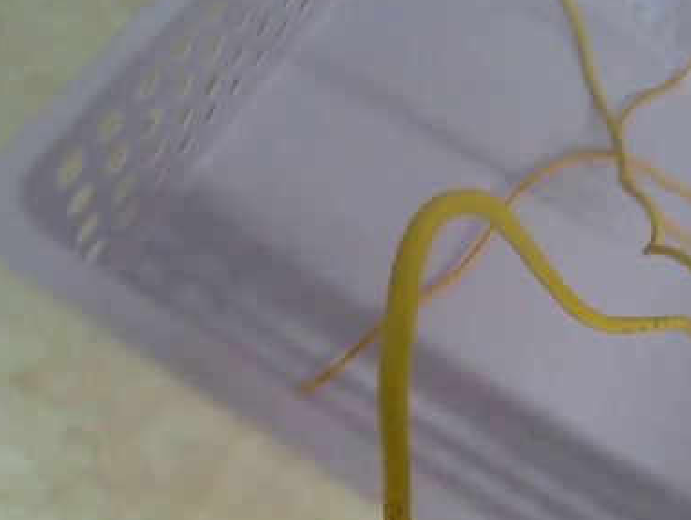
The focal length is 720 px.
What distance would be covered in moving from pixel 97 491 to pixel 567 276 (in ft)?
0.584

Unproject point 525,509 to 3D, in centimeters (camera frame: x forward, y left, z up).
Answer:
(22.9, -6.0, -8.3)

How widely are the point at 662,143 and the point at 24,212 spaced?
0.256m

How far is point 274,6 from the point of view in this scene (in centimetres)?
23.7

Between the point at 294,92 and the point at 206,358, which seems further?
the point at 294,92

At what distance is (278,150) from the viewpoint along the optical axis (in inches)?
10.21

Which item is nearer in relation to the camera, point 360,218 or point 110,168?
point 110,168

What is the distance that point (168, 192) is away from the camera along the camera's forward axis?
0.240 metres

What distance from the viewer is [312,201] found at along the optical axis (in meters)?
0.255

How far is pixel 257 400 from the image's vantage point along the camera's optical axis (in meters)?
0.147

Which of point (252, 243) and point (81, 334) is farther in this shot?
point (252, 243)

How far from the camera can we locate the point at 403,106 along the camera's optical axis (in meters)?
0.280

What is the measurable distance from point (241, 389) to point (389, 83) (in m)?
0.169

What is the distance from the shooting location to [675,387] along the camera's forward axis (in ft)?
0.852

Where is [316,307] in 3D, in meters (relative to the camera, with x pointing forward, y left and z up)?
(0.240, 0.009, -0.016)

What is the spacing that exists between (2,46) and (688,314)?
0.876ft

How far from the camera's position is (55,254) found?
0.484 ft
